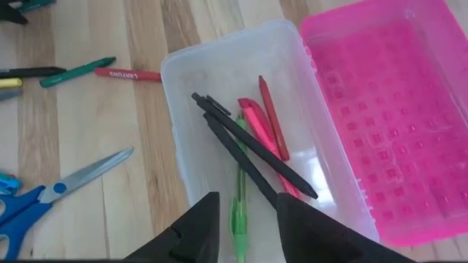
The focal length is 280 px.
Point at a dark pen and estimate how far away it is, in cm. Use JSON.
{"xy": [237, 131], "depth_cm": 24.9}
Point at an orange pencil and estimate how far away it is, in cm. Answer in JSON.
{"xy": [265, 90], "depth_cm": 27.0}
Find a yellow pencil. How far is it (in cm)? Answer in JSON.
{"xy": [14, 82], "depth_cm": 30.4}
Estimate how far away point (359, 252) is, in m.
0.062
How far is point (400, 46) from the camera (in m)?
0.274
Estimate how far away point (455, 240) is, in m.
0.232
